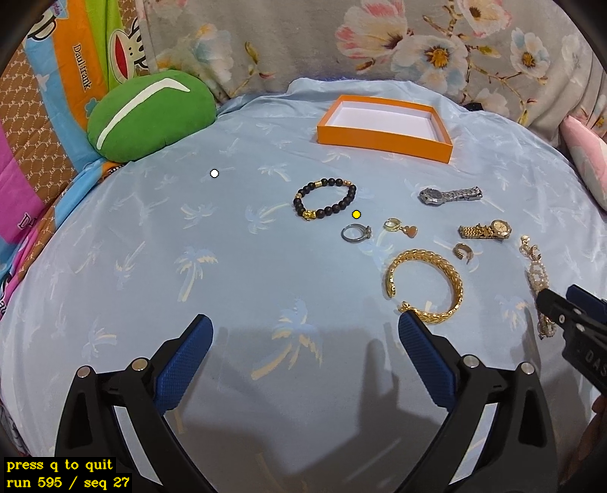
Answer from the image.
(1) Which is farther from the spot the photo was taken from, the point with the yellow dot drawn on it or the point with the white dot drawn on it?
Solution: point with the white dot drawn on it
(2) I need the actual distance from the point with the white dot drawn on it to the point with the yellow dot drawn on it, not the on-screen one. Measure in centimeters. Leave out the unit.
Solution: 20.2
